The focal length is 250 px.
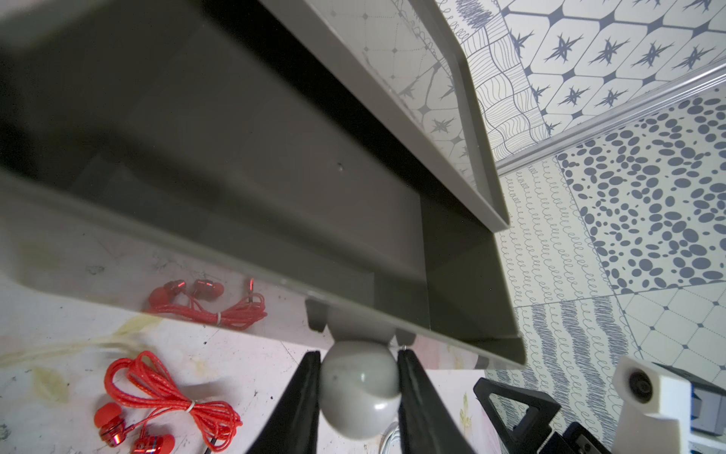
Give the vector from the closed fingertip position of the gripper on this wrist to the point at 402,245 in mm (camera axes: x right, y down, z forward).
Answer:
(30, -35, 80)

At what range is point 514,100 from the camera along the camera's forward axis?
1.693 ft

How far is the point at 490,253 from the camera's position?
16.3 centimetres

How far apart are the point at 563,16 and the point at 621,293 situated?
19.04 inches

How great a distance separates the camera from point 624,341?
481 mm

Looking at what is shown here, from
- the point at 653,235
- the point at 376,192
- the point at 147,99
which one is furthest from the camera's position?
the point at 653,235

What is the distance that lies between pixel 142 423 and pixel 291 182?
0.639 feet

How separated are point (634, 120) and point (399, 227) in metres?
0.702

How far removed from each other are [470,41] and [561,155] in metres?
0.409

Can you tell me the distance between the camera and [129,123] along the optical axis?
0.259 feet

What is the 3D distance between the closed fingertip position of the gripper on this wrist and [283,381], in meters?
0.194

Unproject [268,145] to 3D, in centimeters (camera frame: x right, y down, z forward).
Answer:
(-4.1, -3.3, 11.8)

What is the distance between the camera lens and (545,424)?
9.42 inches

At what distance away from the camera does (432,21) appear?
0.776 ft

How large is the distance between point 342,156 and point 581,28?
50.4cm

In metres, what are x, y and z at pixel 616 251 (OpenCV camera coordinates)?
(0.526, 0.058, 0.518)

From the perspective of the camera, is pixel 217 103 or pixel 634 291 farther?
pixel 634 291

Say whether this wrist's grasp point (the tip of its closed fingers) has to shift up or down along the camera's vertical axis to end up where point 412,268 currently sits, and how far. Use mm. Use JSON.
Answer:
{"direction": "up", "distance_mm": 20}

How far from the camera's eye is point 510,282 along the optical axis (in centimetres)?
63.9

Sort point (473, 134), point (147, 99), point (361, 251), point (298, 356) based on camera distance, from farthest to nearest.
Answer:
1. point (298, 356)
2. point (473, 134)
3. point (361, 251)
4. point (147, 99)

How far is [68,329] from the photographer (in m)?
0.163

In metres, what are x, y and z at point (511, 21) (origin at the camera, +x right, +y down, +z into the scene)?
(0.232, -0.282, 0.384)

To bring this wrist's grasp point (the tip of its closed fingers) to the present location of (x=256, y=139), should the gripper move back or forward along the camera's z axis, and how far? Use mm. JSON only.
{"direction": "forward", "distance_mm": 20}

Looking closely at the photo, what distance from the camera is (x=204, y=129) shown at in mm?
99

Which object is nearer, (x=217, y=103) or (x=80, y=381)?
(x=217, y=103)

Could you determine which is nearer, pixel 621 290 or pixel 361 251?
pixel 361 251

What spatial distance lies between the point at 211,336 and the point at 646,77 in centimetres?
81.5
